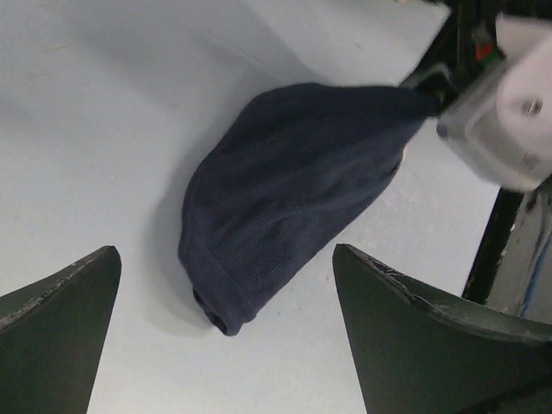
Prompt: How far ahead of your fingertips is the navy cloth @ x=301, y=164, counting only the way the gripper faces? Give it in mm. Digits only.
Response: 120

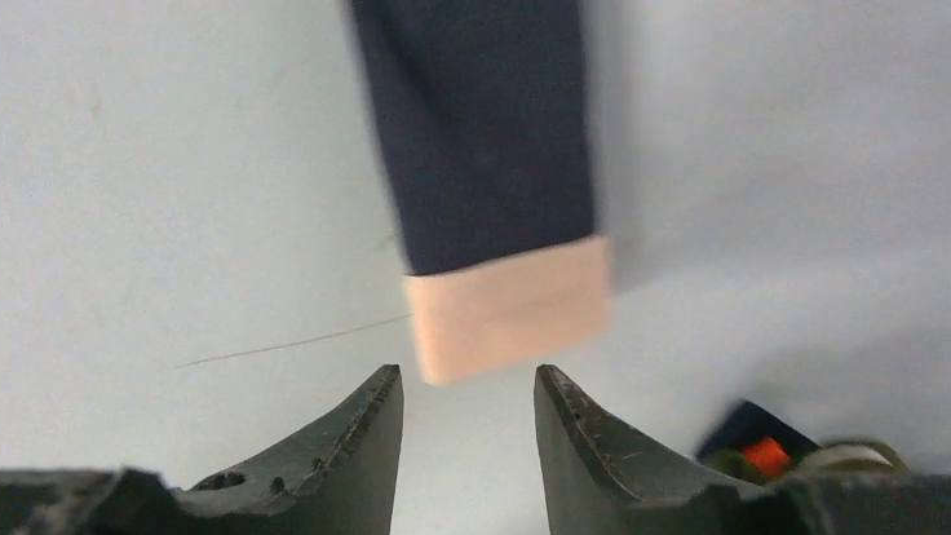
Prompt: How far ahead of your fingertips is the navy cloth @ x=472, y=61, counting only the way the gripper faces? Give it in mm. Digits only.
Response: 104

